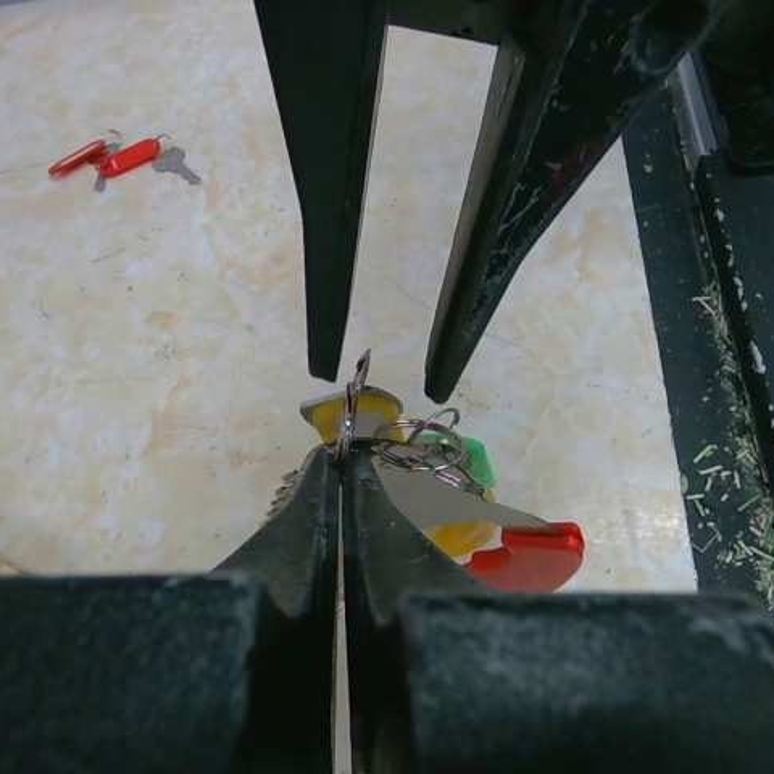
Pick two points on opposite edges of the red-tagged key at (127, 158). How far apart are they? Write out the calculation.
Actual size: about 5.1 cm
Edges: (98, 171), (160, 144)
Size in pixels = sqrt((160 - 98)^2 + (171 - 144)^2) = 68 px
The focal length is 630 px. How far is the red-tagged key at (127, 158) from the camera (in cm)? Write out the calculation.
Distance = focal length * actual size / size in pixels = 630 * 5.1 / 68 = 47.2 cm
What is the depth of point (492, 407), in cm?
31.0
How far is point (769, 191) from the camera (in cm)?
34.4
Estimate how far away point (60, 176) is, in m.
0.479
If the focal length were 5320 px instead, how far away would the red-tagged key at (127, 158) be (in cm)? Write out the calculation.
Distance = focal length * actual size / size in pixels = 5320 * 5.1 / 68 = 399.0 cm
